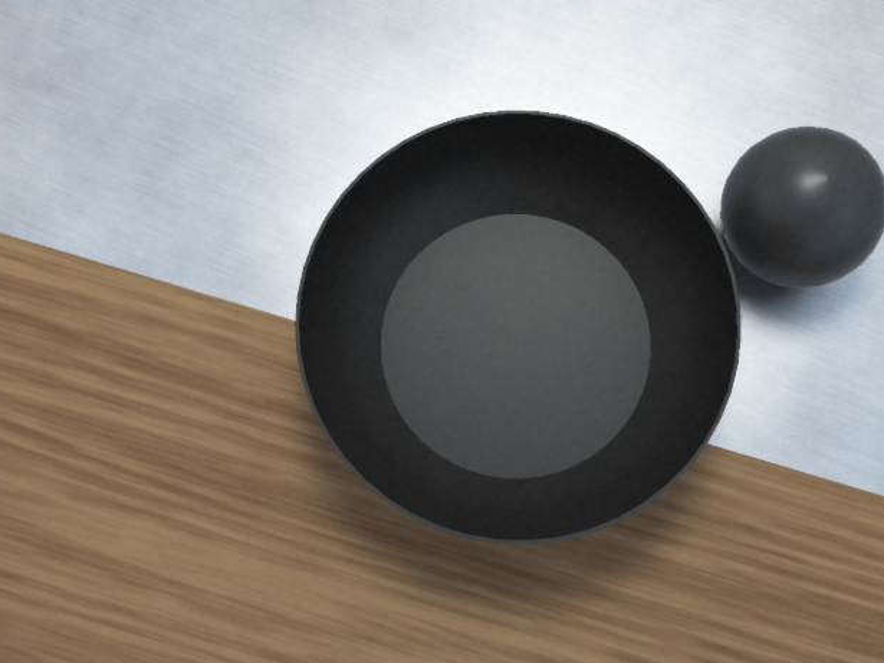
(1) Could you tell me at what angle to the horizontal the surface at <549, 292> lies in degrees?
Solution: 0°
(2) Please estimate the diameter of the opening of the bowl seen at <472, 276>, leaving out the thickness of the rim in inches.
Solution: 6.5 in
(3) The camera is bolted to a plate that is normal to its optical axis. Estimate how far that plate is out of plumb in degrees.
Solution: 77°
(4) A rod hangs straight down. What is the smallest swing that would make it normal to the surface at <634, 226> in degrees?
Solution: 49°
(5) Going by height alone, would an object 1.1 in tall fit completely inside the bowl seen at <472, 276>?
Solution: Yes
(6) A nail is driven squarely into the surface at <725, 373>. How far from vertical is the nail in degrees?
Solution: 83°
